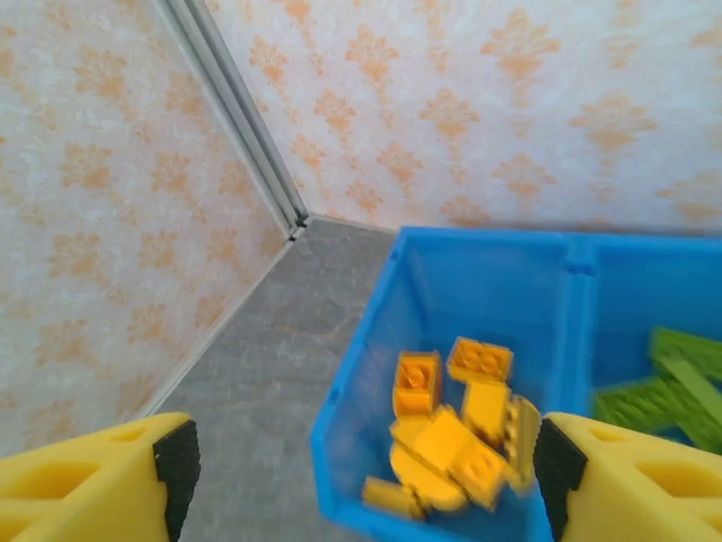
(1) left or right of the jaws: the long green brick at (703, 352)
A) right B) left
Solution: A
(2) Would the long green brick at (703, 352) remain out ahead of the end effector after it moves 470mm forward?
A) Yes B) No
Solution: B
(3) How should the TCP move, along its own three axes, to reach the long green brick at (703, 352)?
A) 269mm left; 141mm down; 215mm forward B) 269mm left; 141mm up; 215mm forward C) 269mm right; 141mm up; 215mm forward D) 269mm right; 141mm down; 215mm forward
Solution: D
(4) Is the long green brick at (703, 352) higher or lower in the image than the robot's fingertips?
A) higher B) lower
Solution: A
